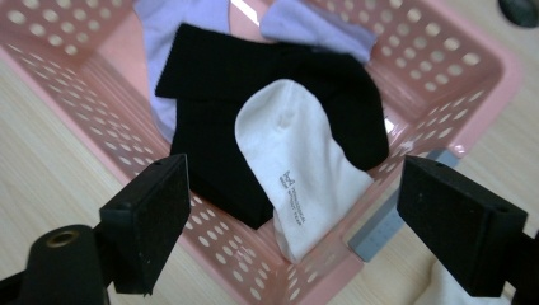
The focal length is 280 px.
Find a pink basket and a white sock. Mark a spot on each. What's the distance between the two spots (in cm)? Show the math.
Pink basket: pixel (446, 73), depth ≈ 19.5 cm
White sock: pixel (313, 184), depth ≈ 19.8 cm
Offset in the image plane ≈ 12.4 cm
Depth offset = 19.8 - 19.5 = 0.3 cm
Total distance = √(offset in the image plane² + depth offset²) = √(12.4² + 0.3²) = 12.4 cm
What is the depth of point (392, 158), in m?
0.215
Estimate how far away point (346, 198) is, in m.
0.203
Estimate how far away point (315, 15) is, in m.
0.229
